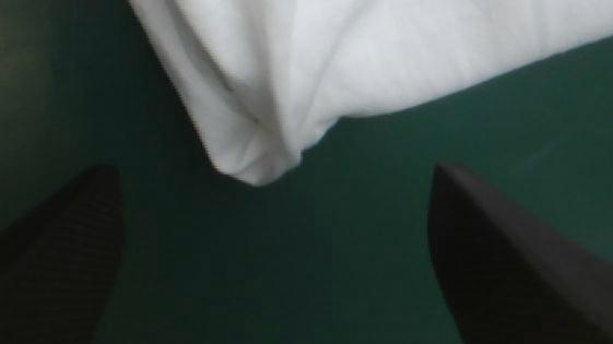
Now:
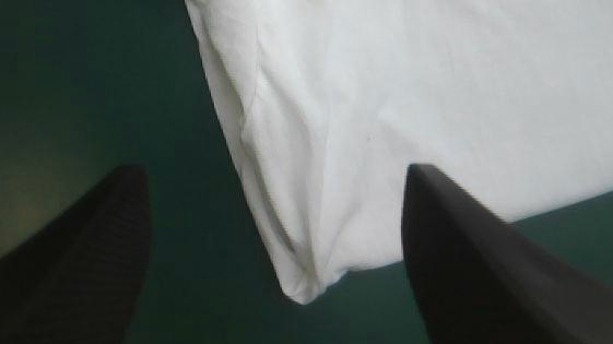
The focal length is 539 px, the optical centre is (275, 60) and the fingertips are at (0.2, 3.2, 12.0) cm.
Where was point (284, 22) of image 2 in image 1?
out of view
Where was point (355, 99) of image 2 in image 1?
out of view
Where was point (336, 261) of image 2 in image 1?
[321, 107]
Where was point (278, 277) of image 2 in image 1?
[201, 135]
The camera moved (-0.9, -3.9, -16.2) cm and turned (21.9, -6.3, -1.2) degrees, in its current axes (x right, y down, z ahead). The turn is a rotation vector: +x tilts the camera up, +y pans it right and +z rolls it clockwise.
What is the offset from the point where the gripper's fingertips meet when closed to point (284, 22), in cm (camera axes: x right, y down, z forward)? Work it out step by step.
In image 1: out of view, so can't triangulate
Depth ~ 30.0 cm
Right of the camera = (x - centre x) * depth / focal length = (284 - 275) * 30.0 / 539 = 0.5 cm
Down from the camera = (y - centre y) * depth / focal length = (22 - 60) * 30.0 / 539 = -2.1 cm
Offset = (right, down, depth) - fingertips = (0.5, -2.1, 30.0) - (0.2, 3.2, 12.0) = (0.3, -5.3, 18.0) cm
If I closed now, would that point be between the fingertips? no
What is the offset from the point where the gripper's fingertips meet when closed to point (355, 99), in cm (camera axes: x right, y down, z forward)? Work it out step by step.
In image 1: out of view, so can't triangulate
Depth ~ 29.9 cm
Right of the camera = (x - centre x) * depth / focal length = (355 - 275) * 29.9 / 539 = 4.4 cm
Down from the camera = (y - centre y) * depth / focal length = (99 - 60) * 29.9 / 539 = 2.2 cm
Offset = (right, down, depth) - fingertips = (4.4, 2.2, 29.9) - (0.2, 3.2, 12.0) = (4.2, -1.0, 17.9) cm
If I closed now, would that point be between the fingertips? no
